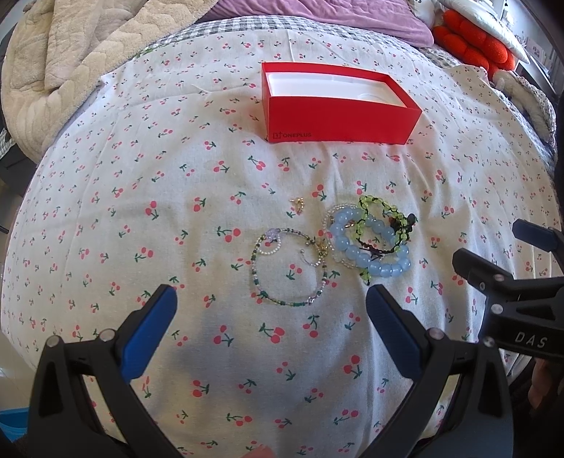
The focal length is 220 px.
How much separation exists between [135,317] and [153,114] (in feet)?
0.908

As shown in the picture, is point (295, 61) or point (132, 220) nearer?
point (132, 220)

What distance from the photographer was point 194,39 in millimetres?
289

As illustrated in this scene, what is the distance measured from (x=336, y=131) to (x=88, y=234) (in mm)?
282

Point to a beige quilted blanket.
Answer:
(67, 59)

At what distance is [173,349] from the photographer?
0.131 m

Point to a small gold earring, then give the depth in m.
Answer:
(298,201), 0.193 m

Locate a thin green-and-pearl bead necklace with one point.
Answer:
(280, 282)

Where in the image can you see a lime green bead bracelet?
[379,209]

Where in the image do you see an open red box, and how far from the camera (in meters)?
(337, 118), 0.202 meters

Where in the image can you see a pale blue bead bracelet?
[363,260]

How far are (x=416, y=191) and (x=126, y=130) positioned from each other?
1.205 ft

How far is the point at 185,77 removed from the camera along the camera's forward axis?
261mm

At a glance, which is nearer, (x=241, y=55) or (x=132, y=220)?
(x=132, y=220)

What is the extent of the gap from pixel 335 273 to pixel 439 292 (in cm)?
10.5

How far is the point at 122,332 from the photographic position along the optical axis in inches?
2.42

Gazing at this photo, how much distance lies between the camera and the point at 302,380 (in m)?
0.129

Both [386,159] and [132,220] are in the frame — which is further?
[386,159]

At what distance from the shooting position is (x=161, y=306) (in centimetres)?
8.8

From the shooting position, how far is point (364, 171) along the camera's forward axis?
21.0 cm

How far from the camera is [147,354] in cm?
6.9

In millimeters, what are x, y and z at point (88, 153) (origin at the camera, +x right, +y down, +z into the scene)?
(-283, -109, 223)

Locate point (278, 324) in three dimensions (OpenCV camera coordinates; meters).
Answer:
(-0.002, 0.067, 0.148)
